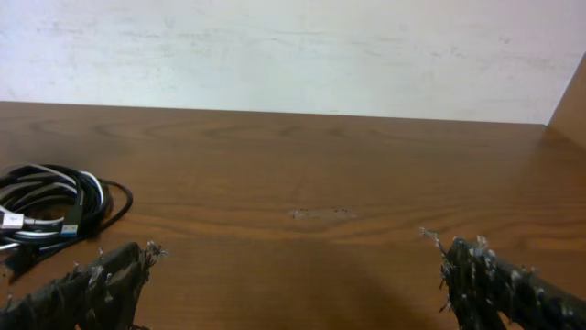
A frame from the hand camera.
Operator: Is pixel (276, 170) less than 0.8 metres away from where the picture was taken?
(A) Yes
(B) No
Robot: (A)
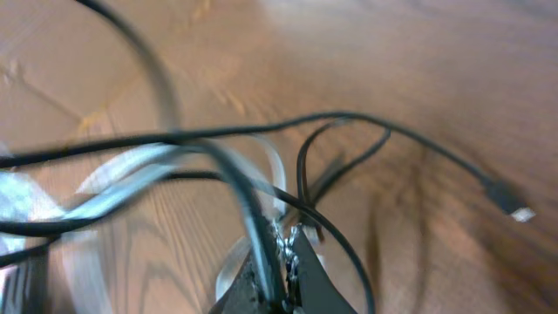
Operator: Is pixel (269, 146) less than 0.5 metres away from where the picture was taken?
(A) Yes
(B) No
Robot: (A)
